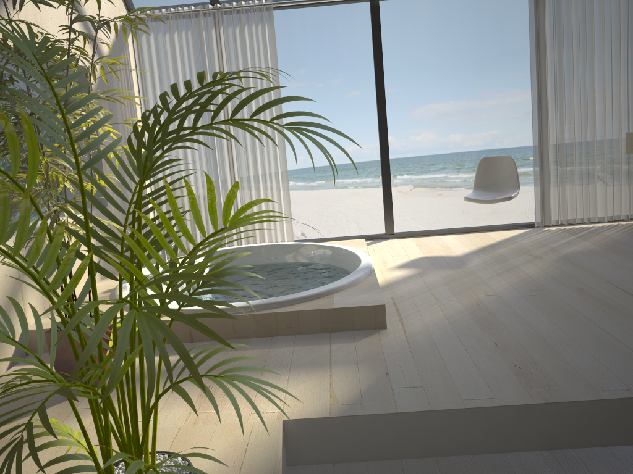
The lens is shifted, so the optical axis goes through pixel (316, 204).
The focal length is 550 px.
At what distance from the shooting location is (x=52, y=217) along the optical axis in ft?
6.98

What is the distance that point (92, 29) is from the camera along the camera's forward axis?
3.86 m

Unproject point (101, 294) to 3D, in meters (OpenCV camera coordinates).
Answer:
(-1.30, 0.54, 3.31)

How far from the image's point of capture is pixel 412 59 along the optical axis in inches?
573

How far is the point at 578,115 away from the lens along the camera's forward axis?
4.56 metres

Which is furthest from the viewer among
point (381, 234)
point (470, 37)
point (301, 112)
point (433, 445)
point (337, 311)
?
point (470, 37)

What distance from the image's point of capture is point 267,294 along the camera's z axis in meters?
3.39

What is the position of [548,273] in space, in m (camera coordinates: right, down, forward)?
(1.44, 0.43, 3.40)

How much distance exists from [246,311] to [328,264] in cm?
136

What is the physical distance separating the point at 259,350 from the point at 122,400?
1.48 m

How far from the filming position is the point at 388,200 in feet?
15.8

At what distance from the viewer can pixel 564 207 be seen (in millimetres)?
4669

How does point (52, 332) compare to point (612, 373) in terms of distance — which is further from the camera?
point (612, 373)

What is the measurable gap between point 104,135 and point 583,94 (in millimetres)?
4310

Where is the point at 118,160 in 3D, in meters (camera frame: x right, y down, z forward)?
(-0.51, -0.11, 1.41)

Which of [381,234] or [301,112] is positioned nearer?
[301,112]

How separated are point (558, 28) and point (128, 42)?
3552 millimetres

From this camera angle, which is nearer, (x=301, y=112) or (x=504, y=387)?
(x=301, y=112)

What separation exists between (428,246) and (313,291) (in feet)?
5.86

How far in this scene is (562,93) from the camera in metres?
4.52

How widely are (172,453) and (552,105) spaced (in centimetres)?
421

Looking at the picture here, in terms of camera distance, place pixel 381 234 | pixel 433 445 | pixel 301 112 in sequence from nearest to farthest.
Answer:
pixel 301 112, pixel 433 445, pixel 381 234

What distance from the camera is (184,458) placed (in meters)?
1.31
